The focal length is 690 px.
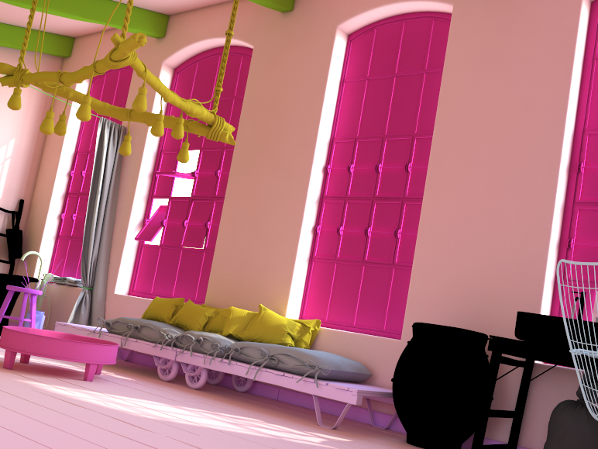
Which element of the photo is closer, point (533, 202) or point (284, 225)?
point (533, 202)

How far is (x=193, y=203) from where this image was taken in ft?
25.5

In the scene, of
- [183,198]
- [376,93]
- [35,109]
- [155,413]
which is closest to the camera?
[155,413]

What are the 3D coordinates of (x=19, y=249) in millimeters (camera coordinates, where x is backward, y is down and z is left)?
(-9095, 330, 3687)

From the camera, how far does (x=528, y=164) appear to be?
5.18 metres

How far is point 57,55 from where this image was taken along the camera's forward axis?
966cm

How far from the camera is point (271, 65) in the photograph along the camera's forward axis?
717 centimetres

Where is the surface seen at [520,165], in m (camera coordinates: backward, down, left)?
(-5.22, -0.45, -1.68)

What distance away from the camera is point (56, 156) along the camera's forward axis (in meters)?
9.36

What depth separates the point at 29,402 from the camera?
3.69 m

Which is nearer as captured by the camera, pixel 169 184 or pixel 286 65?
pixel 286 65

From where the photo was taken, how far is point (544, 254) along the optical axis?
4942 mm

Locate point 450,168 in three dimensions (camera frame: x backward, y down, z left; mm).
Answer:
(-5583, -451, -1228)

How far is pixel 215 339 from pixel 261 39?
3346mm

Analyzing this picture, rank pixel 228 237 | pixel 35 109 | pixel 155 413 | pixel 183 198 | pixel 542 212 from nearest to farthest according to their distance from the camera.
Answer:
pixel 155 413 < pixel 542 212 < pixel 228 237 < pixel 183 198 < pixel 35 109

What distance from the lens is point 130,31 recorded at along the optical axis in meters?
8.17

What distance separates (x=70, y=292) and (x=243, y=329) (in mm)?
3437

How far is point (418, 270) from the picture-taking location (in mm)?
5545

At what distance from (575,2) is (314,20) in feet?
8.45

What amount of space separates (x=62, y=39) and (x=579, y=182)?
734 cm

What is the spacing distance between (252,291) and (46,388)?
2.56 metres

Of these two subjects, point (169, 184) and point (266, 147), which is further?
point (169, 184)

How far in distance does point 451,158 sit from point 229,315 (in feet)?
7.64
